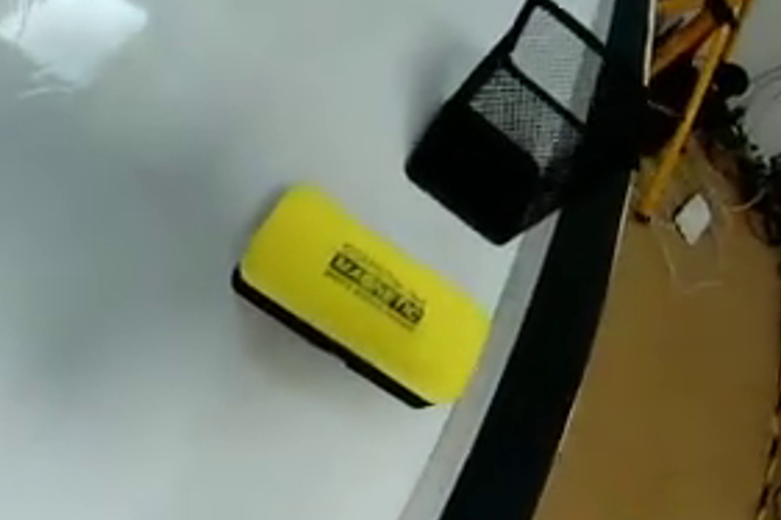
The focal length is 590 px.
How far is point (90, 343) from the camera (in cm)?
22.5
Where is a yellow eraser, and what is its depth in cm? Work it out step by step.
Location: (407, 329)
Endpoints: (258, 228), (471, 370)
Size in the image = √((471 - 258)² + (370 - 228)²) = 256 px
Real size ≈ 10.9 cm
Depth = focal length · real size / size in the image = 590 · 10.9 / 256 = 25.1 cm
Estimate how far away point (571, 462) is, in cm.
122.3
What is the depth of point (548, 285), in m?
0.32
